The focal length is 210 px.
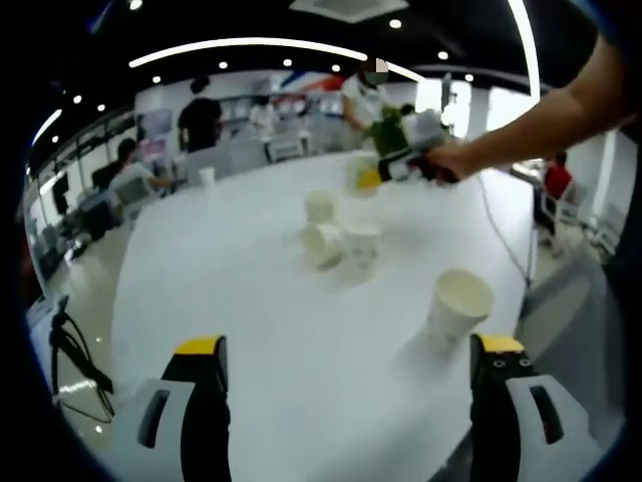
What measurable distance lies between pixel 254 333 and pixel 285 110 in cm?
665.6

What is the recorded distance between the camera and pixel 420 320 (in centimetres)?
29.4

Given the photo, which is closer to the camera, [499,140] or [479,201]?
[499,140]

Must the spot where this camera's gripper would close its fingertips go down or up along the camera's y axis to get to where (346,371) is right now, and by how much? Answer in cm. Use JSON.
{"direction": "down", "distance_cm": 10.2}

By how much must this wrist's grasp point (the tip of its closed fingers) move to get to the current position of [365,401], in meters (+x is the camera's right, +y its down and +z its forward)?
(0.029, 0.125, 0.073)

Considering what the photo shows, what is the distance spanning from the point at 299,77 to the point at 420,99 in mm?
3856

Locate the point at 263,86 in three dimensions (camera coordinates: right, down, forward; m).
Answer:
(-2.209, -4.472, 4.464)

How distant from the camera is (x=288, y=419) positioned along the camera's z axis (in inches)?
6.85

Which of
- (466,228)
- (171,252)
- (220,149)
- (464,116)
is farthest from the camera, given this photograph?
(464,116)

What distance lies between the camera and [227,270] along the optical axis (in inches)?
15.00

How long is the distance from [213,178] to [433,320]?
3.340 feet

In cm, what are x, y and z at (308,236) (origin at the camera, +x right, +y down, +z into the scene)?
(-6.7, -2.0, 42.3)

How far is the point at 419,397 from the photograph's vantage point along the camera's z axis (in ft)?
0.639

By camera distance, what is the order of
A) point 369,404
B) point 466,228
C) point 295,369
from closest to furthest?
point 369,404 → point 295,369 → point 466,228

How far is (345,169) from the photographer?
1039 millimetres

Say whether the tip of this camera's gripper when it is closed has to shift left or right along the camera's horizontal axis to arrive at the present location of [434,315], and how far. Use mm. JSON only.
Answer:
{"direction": "right", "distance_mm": 109}

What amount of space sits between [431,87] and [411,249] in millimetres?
7048

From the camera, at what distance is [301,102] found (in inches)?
214.74

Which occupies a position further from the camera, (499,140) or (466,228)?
(466,228)

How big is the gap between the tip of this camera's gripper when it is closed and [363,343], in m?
0.165

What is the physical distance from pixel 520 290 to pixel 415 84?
739.1 centimetres

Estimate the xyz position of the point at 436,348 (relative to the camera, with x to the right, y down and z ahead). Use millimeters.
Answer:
(127, 137, 244)

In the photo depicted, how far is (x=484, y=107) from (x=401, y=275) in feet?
21.220

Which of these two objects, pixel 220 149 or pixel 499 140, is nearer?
pixel 499 140

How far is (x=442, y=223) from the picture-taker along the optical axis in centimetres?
56.0

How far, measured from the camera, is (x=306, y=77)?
16.838 feet

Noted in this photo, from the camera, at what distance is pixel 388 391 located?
0.677 feet
